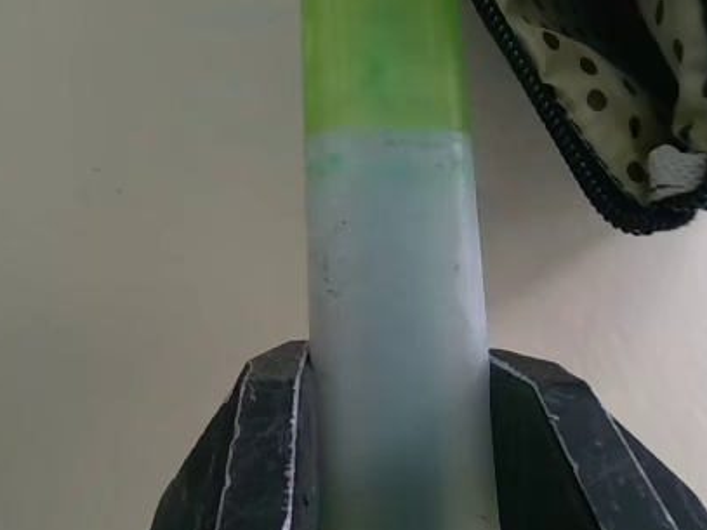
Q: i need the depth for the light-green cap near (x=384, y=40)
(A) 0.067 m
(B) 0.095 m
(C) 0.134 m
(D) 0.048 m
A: (B) 0.095 m
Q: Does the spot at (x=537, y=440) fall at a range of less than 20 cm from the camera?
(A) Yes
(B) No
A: (A) Yes
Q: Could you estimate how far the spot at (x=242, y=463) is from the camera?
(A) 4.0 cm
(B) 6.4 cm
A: (B) 6.4 cm
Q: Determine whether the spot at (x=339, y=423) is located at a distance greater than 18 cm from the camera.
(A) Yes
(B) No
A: (B) No
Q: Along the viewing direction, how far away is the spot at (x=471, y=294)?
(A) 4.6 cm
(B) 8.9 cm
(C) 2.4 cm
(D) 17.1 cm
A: (B) 8.9 cm
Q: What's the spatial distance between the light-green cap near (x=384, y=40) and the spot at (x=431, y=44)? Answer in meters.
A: 0.006 m
